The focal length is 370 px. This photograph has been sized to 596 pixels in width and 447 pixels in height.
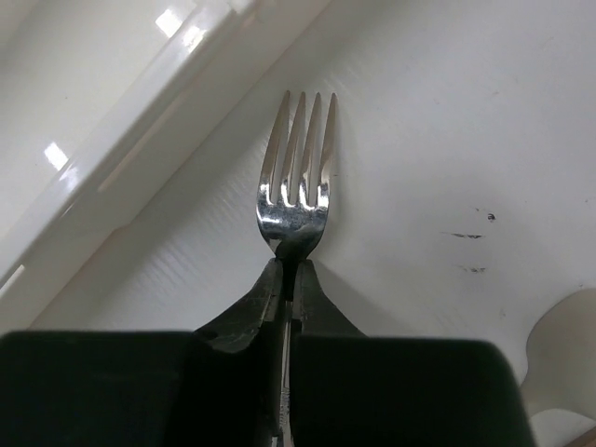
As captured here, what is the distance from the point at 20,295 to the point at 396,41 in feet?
0.53

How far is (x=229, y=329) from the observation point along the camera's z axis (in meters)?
0.08

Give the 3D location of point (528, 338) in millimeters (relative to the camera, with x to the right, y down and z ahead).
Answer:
(91, 48, 148)

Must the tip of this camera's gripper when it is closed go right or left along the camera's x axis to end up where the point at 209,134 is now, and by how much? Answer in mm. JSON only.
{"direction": "left", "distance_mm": 33}

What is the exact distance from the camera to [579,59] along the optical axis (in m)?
0.13

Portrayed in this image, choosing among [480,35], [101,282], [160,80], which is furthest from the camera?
[101,282]

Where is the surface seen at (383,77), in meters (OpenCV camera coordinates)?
(0.029, -0.055, 0.140)

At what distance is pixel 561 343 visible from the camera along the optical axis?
138mm

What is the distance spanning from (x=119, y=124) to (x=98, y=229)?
58mm

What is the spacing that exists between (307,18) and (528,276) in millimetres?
130

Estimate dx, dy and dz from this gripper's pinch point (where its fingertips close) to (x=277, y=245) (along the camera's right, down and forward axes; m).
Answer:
(-0.005, -0.010, -0.011)

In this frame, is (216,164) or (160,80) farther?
(216,164)

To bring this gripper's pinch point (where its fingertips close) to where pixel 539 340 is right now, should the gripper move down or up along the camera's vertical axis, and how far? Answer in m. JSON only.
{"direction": "down", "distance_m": 0.029}

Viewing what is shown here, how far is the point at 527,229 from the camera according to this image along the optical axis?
14.3 centimetres

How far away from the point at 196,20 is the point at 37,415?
0.274 feet

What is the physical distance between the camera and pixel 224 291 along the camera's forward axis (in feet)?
0.51

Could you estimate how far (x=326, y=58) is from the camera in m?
0.14

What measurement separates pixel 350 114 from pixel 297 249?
2.22 inches

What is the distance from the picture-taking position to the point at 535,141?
13.9 cm

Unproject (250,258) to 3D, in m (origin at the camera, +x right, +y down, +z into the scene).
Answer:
(-0.023, 0.016, 0.152)

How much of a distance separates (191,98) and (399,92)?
0.08 meters

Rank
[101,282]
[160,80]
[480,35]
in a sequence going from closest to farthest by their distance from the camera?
[160,80], [480,35], [101,282]

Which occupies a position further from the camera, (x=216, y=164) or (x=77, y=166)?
(x=216, y=164)

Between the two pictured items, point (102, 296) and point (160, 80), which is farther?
point (102, 296)

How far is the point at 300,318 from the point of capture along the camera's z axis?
8.7 cm

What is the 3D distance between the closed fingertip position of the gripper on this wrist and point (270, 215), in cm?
2.5

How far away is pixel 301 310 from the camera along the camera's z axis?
0.298 feet
